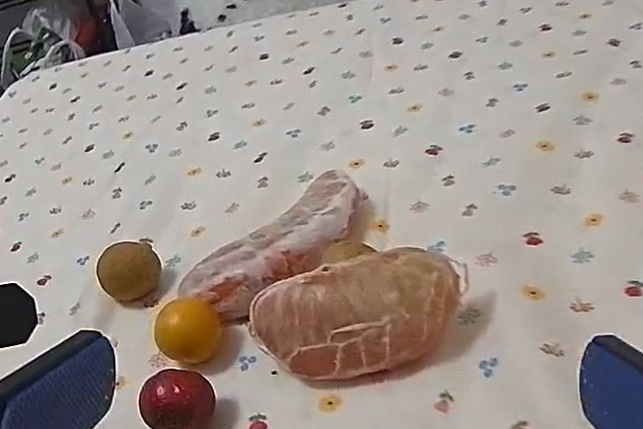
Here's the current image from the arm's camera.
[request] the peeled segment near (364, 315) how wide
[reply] About 3.8 centimetres
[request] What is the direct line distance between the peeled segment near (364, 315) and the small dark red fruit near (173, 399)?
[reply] About 6.9 centimetres
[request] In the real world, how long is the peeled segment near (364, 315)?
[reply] About 7.1 centimetres
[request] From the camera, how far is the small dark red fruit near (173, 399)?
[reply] About 22.9 centimetres
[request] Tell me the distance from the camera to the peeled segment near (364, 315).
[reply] About 23.6 centimetres
